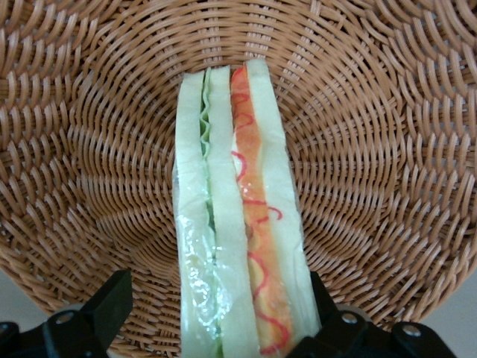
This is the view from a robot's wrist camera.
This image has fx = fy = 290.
Q: To close up the space between the gripper and the sandwich at (x=238, y=224), which way should the gripper move sideways?
A: right
Q: Quick check: is the hand left or right of the basket at (x=387, y=149) in the frame?
A: left
Q: Moving the basket at (x=387, y=149) so it sits at the sandwich at (x=238, y=224): farther from the camera, or closer to the camera?
A: closer
